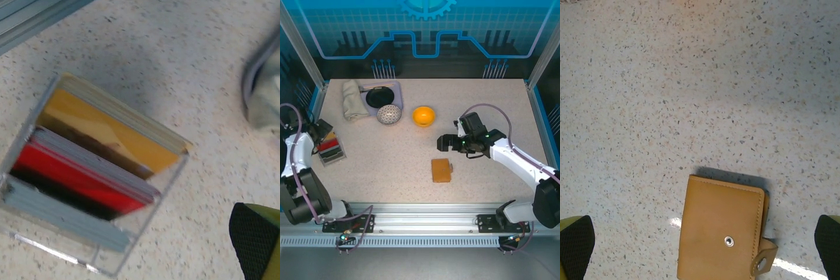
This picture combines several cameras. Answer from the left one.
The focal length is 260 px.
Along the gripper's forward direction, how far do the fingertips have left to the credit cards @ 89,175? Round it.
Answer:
about 5 centimeters
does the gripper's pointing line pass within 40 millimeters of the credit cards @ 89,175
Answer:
yes
